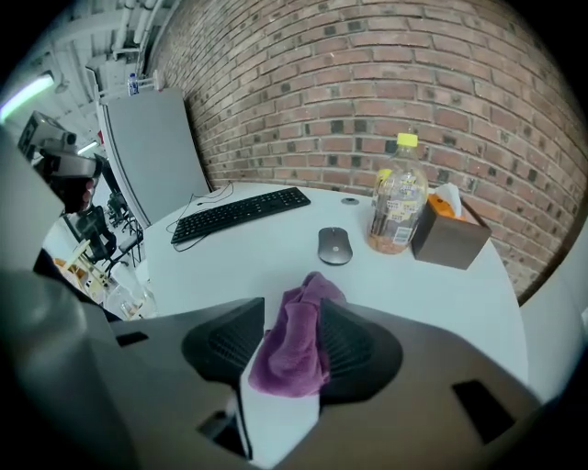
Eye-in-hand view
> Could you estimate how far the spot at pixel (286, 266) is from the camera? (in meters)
Along the camera's viewing axis, the spot at pixel (286, 266) is 0.246 metres out.
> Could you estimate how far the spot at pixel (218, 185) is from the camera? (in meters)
Along the camera's viewing axis, the spot at pixel (218, 185) is 1.001 metres out.
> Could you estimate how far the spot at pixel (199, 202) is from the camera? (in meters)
Along the camera's viewing axis, the spot at pixel (199, 202) is 0.622 metres out.
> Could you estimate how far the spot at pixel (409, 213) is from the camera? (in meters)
Along the camera's viewing axis, the spot at pixel (409, 213) is 0.170 metres out.
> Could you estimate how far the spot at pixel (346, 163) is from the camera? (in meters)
Along the camera's viewing axis, the spot at pixel (346, 163) is 0.446 metres out.
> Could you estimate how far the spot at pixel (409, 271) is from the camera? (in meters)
Along the camera's viewing axis, the spot at pixel (409, 271) is 0.195 metres out.
